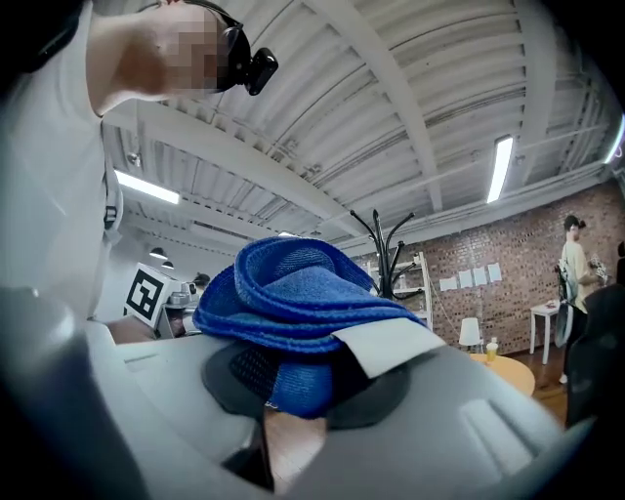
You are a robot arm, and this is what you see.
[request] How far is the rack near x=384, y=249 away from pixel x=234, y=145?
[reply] 169.9 centimetres
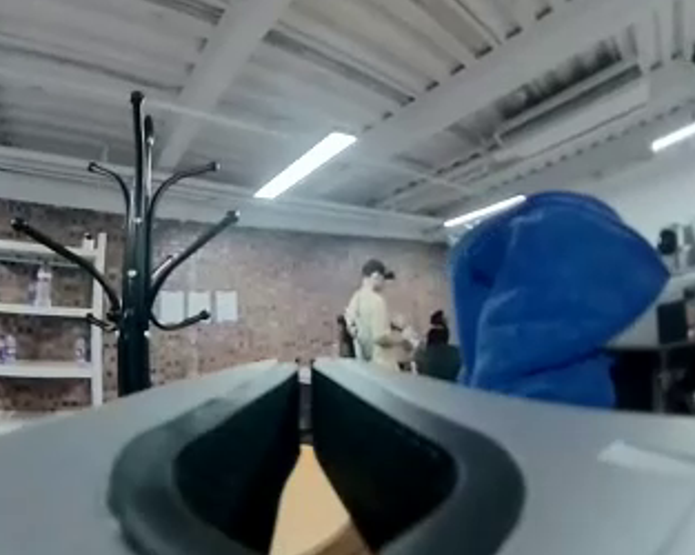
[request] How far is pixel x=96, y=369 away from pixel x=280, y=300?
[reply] 195.3 centimetres
